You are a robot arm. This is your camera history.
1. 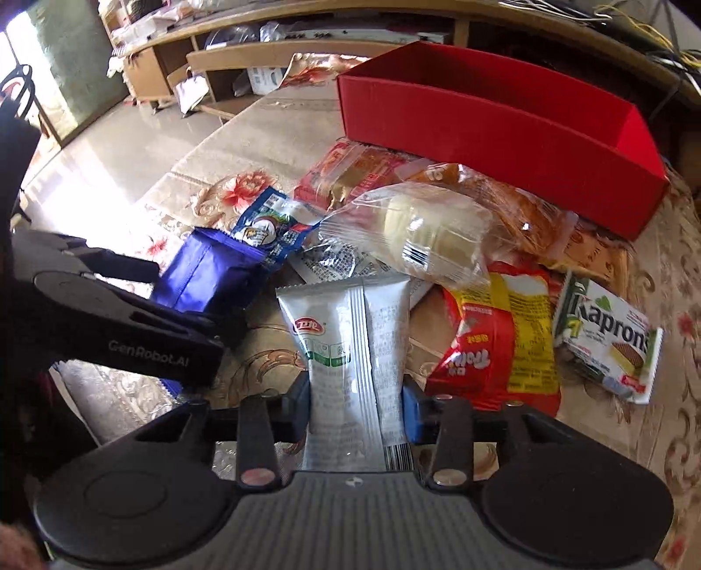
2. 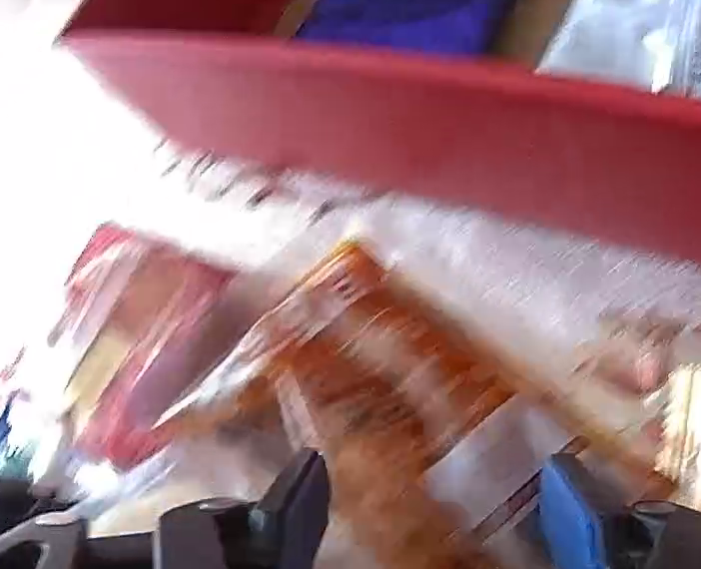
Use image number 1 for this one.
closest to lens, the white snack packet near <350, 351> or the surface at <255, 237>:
The white snack packet near <350, 351>
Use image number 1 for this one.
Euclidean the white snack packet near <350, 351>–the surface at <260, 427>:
2.6 inches
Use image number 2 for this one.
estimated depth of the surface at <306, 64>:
6.4 inches
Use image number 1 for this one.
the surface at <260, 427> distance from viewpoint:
3.0 inches
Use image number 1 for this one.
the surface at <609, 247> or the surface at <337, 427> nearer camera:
The surface at <337, 427>
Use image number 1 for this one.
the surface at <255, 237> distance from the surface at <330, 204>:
2.1 inches
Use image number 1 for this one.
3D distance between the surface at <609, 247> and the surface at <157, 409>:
12.9 inches
